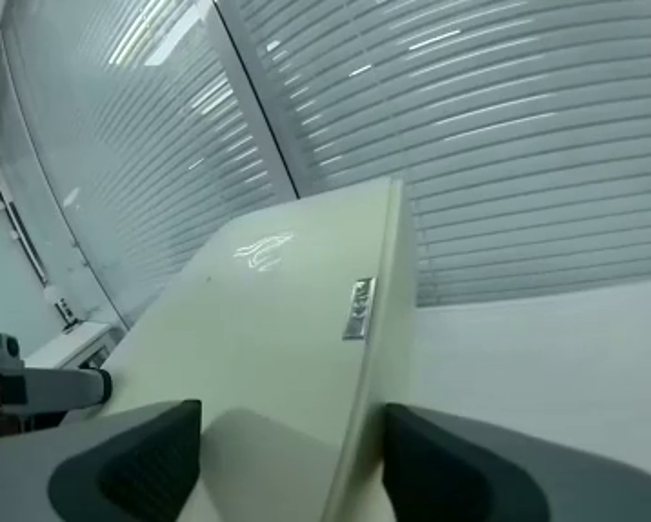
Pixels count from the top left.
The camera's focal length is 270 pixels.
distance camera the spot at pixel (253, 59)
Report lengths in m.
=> Depth: 0.346 meters.
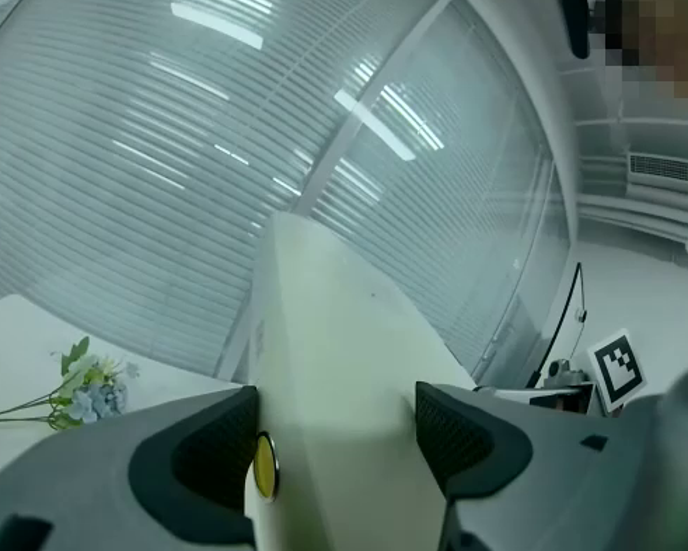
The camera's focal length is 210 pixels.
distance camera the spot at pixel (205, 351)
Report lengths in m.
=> Depth: 0.386 meters.
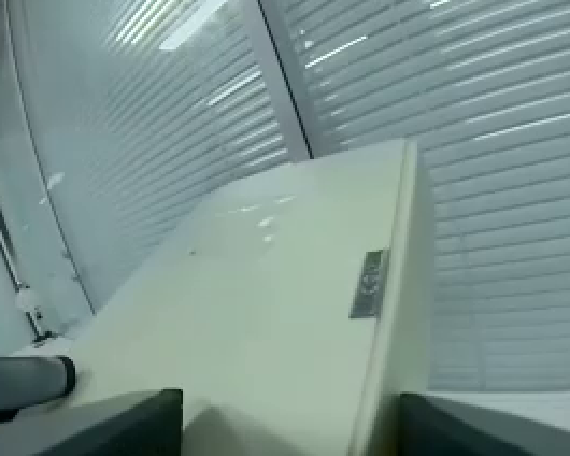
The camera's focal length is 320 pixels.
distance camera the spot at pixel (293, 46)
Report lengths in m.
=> Depth: 0.423 meters.
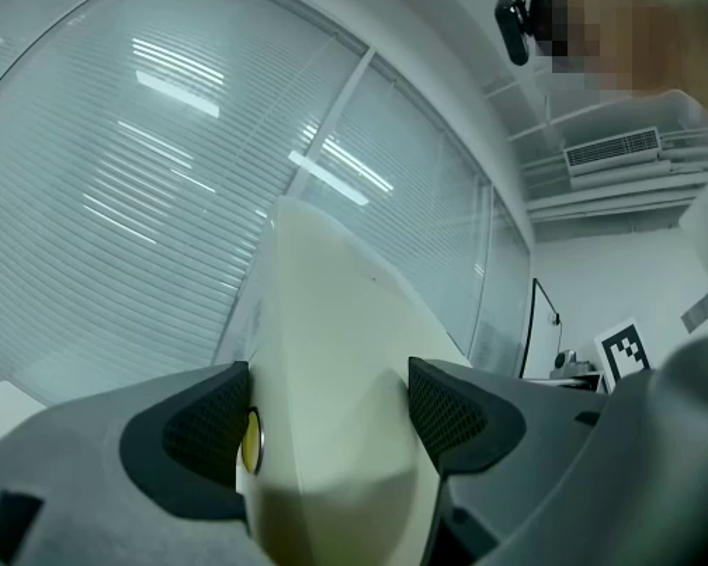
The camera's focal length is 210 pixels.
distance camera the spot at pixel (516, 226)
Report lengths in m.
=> Depth: 1.494 meters.
